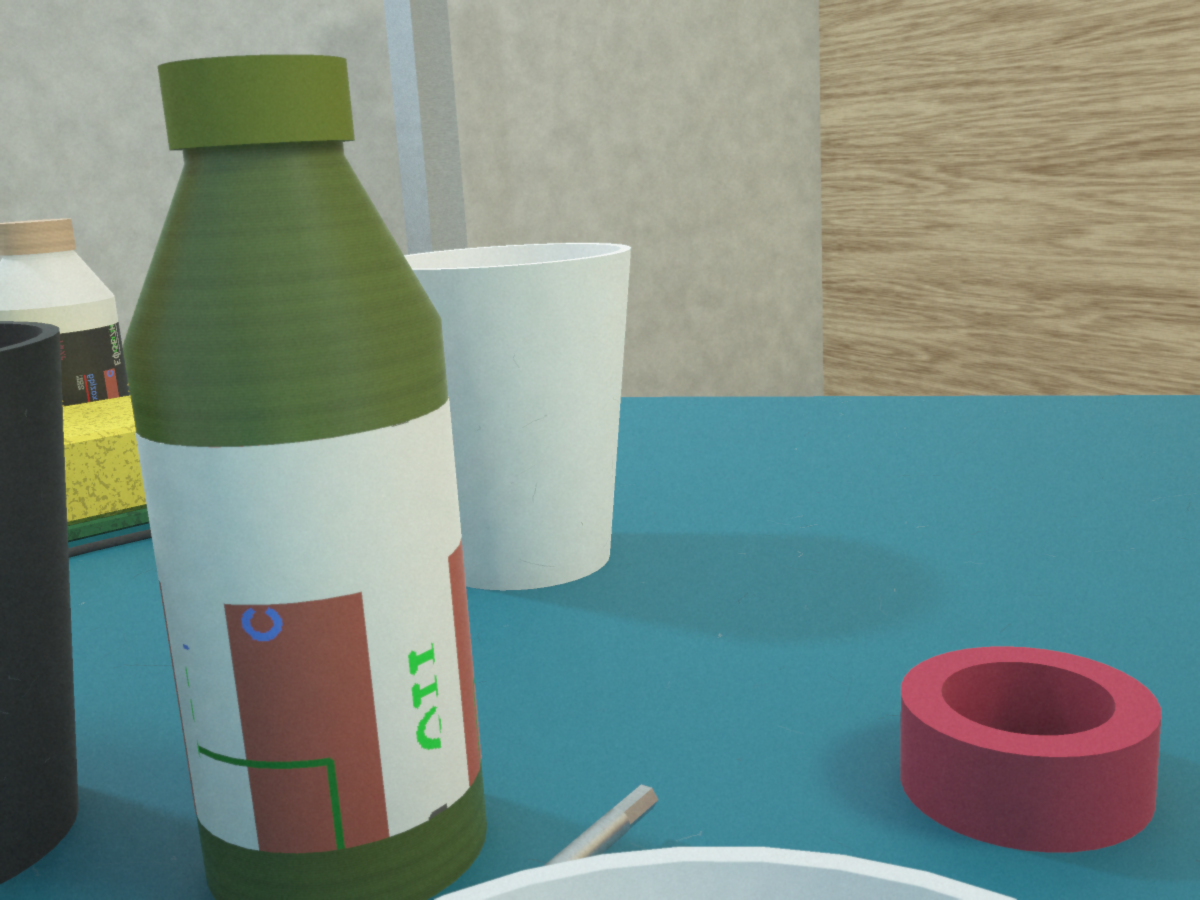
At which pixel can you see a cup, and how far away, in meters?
(532, 403), 0.337 meters

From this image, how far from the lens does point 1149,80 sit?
2462 millimetres

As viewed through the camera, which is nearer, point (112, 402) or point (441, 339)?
point (441, 339)

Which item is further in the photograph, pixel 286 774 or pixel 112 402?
pixel 112 402

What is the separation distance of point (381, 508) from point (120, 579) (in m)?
0.234

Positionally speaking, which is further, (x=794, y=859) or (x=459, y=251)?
(x=459, y=251)

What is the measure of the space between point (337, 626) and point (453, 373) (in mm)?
153

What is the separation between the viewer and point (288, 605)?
0.188m

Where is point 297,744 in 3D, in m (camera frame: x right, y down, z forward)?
(-0.050, 0.049, 0.194)

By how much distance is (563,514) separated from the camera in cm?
35.2

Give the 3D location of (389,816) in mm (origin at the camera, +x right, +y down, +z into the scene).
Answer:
(-36, 63, 201)

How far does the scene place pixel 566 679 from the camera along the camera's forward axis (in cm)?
29.4

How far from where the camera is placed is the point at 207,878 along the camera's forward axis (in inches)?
8.49

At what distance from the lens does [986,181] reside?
2.882 meters

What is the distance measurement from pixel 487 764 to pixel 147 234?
2.535m

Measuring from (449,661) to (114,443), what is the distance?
0.910ft

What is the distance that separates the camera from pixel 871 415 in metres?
0.555

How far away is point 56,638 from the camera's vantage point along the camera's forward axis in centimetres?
22.7
